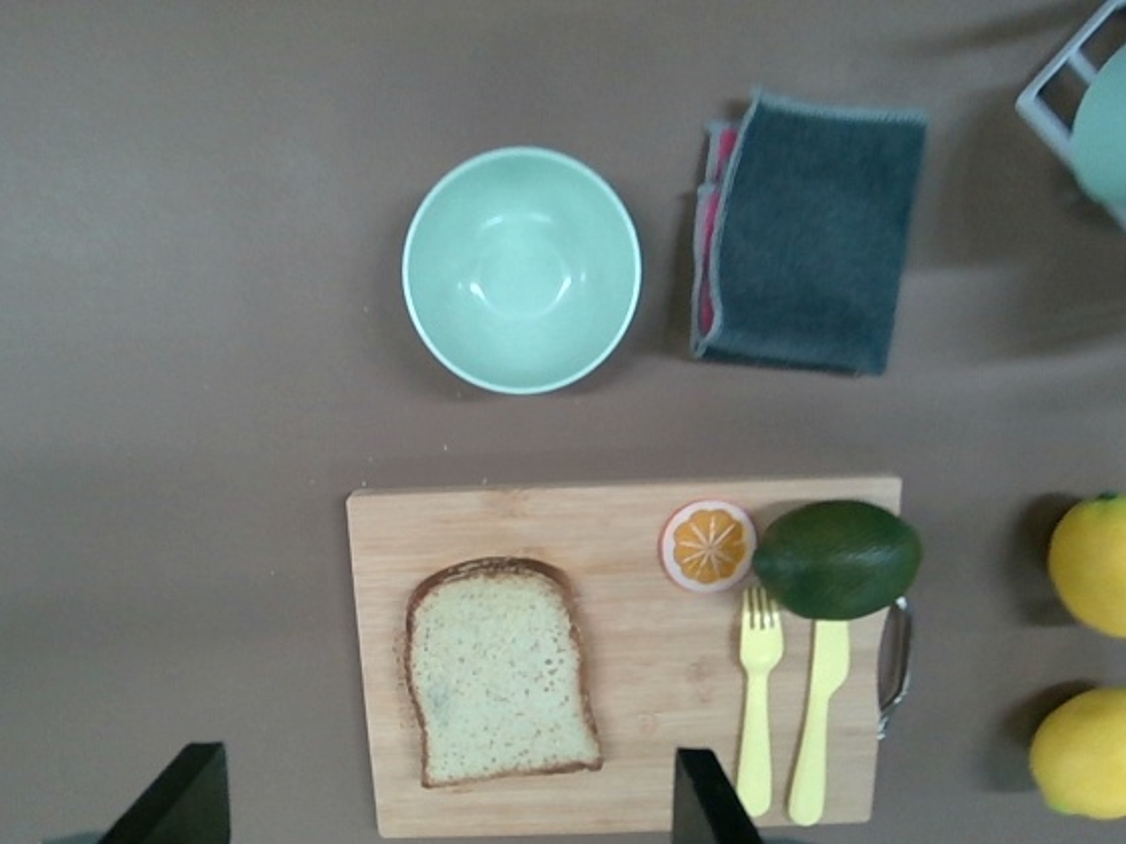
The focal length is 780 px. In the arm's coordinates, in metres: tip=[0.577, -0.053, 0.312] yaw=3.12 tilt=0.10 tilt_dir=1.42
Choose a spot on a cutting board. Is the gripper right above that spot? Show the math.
Cutting board: at (658, 638)
Spot straight below the gripper: (493, 471)
Gap right in the picture: about 0.101 m
Gap up in the picture: about -0.104 m
Picture right, in the arm's axes = (cos(yaw), sin(yaw)) = (cos(3.12), sin(3.12)) = (-1.000, 0.022)
Picture up, in the arm's axes = (-sin(yaw), cos(yaw)) = (-0.022, -1.000)
Move = gap right * picture right + gap up * picture up = 0.101 * (-1.000, 0.022) + (-0.104) * (-0.022, -1.000) = (-0.099, 0.106) m
Target = tip + move = (0.577, -0.053) + (-0.099, 0.106) = (0.478, 0.053) m
Distance to move = sqrt((-0.099)^2 + 0.106^2) = 0.145 m
Lined up (within 0.02 m)? 0.145 >= 0.02, so no
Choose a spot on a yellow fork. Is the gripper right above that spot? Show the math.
Yellow fork: at (761, 623)
Spot straight below the gripper: (493, 471)
Gap right in the picture: about 0.161 m
Gap up in the picture: about -0.091 m
Picture right, in the arm's axes = (cos(yaw), sin(yaw)) = (cos(3.12), sin(3.12)) = (-1.000, 0.022)
Picture up, in the arm's axes = (-sin(yaw), cos(yaw)) = (-0.022, -1.000)
Move = gap right * picture right + gap up * picture up = 0.161 * (-1.000, 0.022) + (-0.091) * (-0.022, -1.000) = (-0.159, 0.095) m
Target = tip + move = (0.577, -0.053) + (-0.159, 0.095) = (0.418, 0.042) m
Distance to move = sqrt((-0.159)^2 + 0.095^2) = 0.185 m
Lined up (within 0.02 m)? 0.185 >= 0.02, so no
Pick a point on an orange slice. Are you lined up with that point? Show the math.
Orange slice: at (708, 541)
Spot straight below the gripper: (493, 471)
Gap right in the picture: about 0.128 m
Gap up in the picture: about -0.039 m
Picture right, in the arm's axes = (cos(yaw), sin(yaw)) = (cos(3.12), sin(3.12)) = (-1.000, 0.022)
Picture up, in the arm's axes = (-sin(yaw), cos(yaw)) = (-0.022, -1.000)
Move = gap right * picture right + gap up * picture up = 0.128 * (-1.000, 0.022) + (-0.039) * (-0.022, -1.000) = (-0.127, 0.042) m
Target = tip + move = (0.577, -0.053) + (-0.127, 0.042) = (0.450, -0.011) m
Distance to move = sqrt((-0.127)^2 + 0.042^2) = 0.134 m
Lined up (within 0.02 m)? 0.134 >= 0.02, so no
